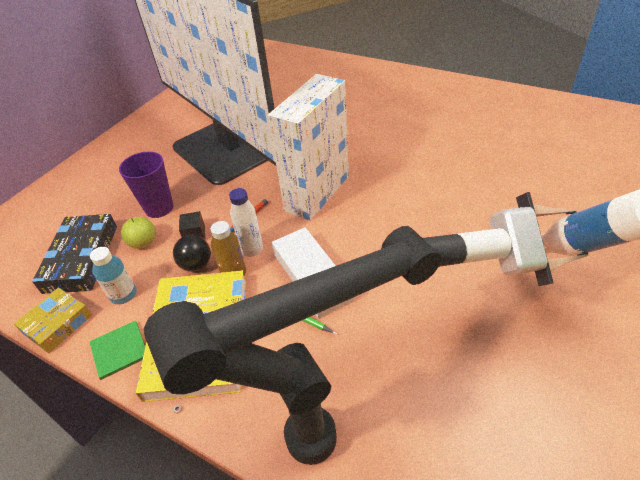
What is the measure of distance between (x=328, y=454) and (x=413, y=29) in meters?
3.440

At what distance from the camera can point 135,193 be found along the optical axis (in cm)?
95.3

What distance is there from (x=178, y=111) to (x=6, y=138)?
1.339 feet

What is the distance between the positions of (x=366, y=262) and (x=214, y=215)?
1.735 feet

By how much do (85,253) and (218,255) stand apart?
269 millimetres

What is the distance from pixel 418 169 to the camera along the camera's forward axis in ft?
3.449

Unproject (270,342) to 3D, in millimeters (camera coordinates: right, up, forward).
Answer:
(-79, -163, 776)

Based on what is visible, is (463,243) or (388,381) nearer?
(463,243)

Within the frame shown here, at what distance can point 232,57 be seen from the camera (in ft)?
2.837

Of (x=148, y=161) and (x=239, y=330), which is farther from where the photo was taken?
(x=148, y=161)

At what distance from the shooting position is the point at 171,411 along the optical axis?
0.707m

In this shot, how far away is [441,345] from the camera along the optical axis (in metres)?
0.749

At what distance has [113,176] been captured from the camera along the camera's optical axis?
1.116 meters

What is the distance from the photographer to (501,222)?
0.665m

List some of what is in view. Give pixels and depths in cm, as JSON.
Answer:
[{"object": "block", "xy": [191, 224], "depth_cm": 92.4}, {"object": "bottle", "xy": [112, 276], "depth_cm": 80.5}]

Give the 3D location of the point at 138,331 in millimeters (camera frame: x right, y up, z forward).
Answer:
(-298, -150, 801)

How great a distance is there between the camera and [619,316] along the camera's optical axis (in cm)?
76.1

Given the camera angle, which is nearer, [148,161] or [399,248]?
[399,248]
